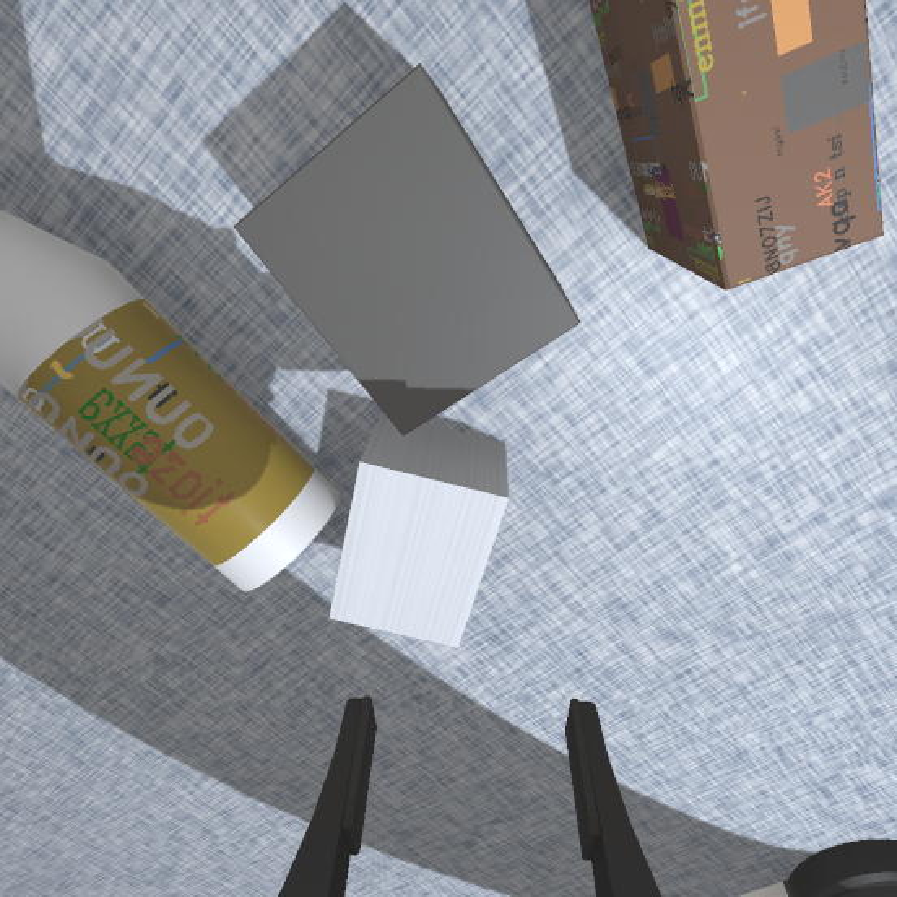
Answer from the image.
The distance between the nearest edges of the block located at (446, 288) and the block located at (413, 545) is 23 millimeters.
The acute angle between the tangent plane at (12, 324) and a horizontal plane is 17°.
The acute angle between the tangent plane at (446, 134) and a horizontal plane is 0°.
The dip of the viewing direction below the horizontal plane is 63°.
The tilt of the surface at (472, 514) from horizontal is 0°.
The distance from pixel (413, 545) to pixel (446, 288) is 99 millimeters.
